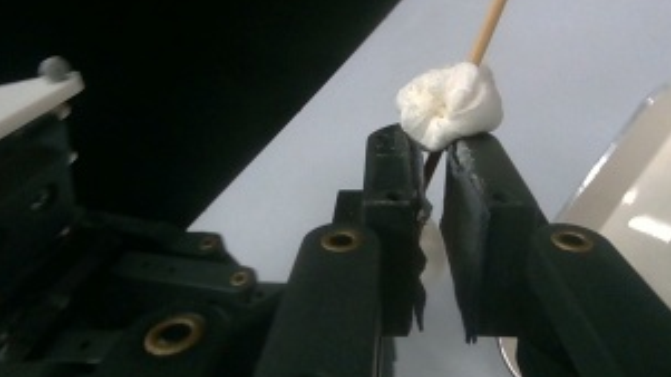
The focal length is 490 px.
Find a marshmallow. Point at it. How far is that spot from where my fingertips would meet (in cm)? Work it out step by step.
Where the fingertips would meet: pixel (418, 168), depth ≈ 11.2 cm
Marshmallow: pixel (449, 101), depth ≈ 10.1 cm
Ahead = object depth − fingertip depth = 10.1 − 11.2 = -1.1 cm
Right of the fingertips ≈ 0.5 cm
Down from the fingertips ≈ -1.5 cm
Distance = √(ahead² + right² + down²) = √((-1.1)² + 0.5² + (-1.5)²) = 1.9 cm
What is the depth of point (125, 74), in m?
0.91
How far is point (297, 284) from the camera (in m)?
0.06
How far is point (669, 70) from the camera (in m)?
0.24
